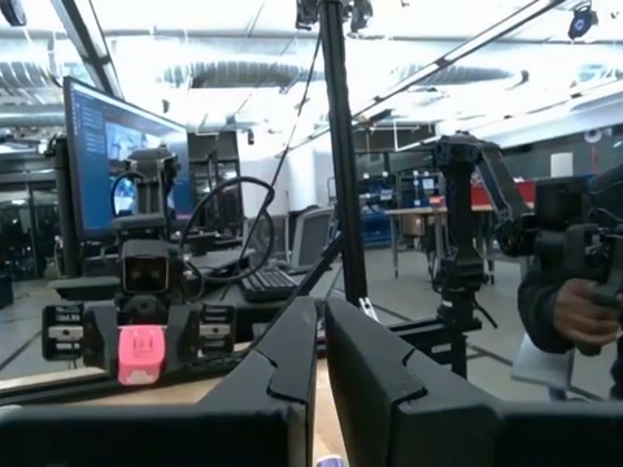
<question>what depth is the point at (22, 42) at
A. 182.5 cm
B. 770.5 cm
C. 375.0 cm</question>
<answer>C</answer>
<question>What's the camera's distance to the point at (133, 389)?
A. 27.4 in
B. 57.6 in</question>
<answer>A</answer>
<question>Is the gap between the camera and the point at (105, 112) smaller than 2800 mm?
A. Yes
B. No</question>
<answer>A</answer>
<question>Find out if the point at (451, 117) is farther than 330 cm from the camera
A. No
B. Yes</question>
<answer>B</answer>
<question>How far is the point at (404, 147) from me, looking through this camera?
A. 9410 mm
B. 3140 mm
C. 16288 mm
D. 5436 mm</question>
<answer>D</answer>
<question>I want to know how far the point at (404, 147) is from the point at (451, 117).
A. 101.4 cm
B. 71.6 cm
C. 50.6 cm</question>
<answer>B</answer>
